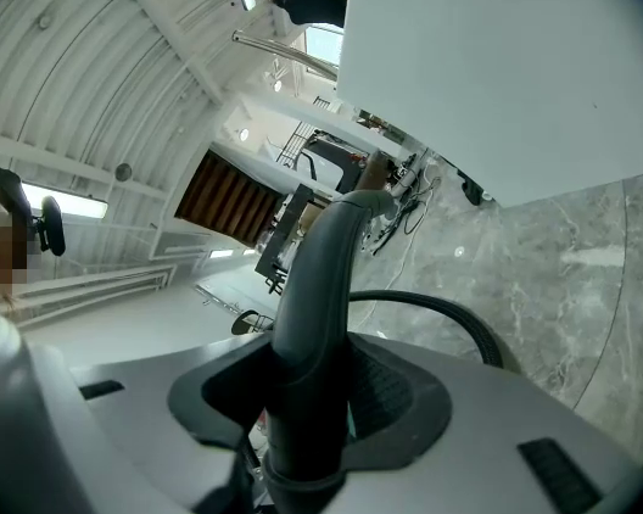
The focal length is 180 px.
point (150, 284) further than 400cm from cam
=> no
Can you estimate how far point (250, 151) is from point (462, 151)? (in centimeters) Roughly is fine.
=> 277cm
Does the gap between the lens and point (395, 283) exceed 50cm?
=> yes
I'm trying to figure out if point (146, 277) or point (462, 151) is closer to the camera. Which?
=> point (462, 151)
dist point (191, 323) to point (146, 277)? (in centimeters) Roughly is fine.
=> 103cm
